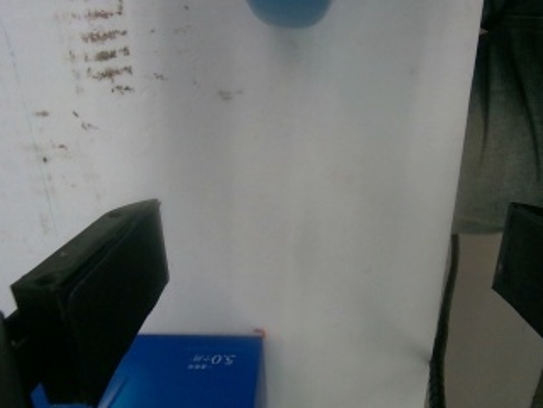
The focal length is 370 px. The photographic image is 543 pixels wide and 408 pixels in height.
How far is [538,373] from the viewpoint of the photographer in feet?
3.468

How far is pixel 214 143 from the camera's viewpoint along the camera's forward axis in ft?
0.839

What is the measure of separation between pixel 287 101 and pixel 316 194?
0.068m

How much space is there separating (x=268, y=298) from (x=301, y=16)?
20.3 centimetres

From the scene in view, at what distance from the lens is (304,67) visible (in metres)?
0.236

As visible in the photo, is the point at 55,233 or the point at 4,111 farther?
the point at 55,233

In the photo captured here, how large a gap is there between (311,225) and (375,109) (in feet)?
0.304

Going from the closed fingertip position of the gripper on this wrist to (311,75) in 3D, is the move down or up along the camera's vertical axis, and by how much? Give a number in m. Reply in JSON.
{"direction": "up", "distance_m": 0.090}

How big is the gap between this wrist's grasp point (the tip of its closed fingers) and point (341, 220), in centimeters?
16.0

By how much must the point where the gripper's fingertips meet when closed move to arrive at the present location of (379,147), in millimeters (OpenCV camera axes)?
(57, -46, 137)

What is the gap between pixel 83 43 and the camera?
9.47 inches

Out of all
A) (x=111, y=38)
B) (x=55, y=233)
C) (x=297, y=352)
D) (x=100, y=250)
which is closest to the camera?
(x=100, y=250)

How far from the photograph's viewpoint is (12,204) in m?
0.281

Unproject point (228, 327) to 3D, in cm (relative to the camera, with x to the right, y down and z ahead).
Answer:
(-3.5, 10.1, 30.3)

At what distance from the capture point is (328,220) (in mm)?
268

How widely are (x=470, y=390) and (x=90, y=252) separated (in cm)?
133.4

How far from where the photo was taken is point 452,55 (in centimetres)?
22.8

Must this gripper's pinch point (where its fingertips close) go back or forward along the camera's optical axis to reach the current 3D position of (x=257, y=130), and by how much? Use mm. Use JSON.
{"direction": "forward", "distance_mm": 139}

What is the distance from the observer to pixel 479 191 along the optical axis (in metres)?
0.363

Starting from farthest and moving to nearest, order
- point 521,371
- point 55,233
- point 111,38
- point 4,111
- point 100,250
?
1. point 521,371
2. point 55,233
3. point 4,111
4. point 111,38
5. point 100,250

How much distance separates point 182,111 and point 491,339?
1.143 meters

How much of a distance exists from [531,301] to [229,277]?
23.0 cm

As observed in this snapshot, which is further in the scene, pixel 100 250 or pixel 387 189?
pixel 387 189

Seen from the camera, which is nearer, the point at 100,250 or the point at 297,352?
the point at 100,250

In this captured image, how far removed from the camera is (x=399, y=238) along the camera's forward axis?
26.9 cm

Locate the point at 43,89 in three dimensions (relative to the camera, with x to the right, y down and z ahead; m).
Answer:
(-0.152, -0.076, 0.252)

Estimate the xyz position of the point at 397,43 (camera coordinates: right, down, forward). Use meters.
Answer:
(0.080, -0.102, 0.228)
